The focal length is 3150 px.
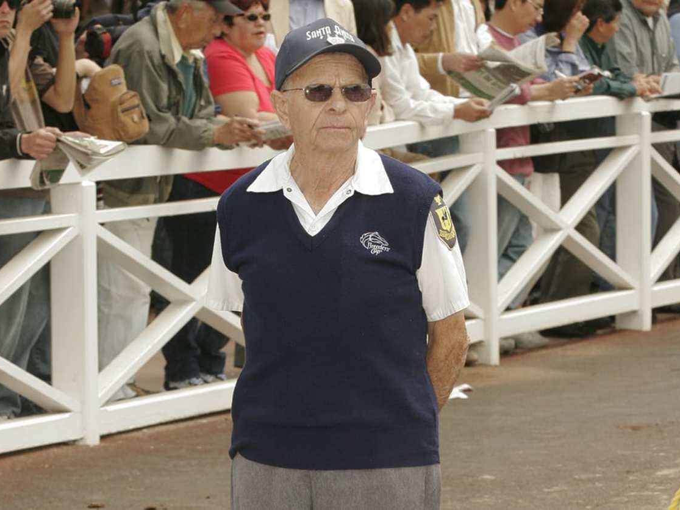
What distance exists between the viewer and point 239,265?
22.4 ft

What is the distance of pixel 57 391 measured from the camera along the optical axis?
13864 millimetres

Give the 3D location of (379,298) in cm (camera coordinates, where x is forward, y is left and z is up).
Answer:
(658, -8, -9)

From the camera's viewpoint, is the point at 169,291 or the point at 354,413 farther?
the point at 169,291

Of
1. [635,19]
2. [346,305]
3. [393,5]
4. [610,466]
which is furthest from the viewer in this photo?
[635,19]

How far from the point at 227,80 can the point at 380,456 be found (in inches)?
364

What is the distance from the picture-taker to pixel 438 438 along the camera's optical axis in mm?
6758

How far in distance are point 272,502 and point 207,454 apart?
7255 mm

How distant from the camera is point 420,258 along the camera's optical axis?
6692 millimetres

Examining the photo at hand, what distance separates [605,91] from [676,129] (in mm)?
1948

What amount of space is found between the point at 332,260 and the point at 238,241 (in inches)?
12.6

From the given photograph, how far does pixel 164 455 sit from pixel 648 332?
22.9 feet

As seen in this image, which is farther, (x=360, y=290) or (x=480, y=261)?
(x=480, y=261)

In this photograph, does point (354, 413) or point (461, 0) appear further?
point (461, 0)

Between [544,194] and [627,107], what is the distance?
94 cm

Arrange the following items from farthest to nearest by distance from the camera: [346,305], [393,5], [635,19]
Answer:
[635,19]
[393,5]
[346,305]

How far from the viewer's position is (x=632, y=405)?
15.7 m

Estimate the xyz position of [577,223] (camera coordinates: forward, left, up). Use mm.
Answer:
(19958, -1507, 199)

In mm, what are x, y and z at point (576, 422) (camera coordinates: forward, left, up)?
(14949, -1123, -794)

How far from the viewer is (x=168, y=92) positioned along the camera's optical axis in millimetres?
15107

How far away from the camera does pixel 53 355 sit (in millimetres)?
14113

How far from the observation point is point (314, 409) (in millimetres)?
6594

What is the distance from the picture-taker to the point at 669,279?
2265 cm
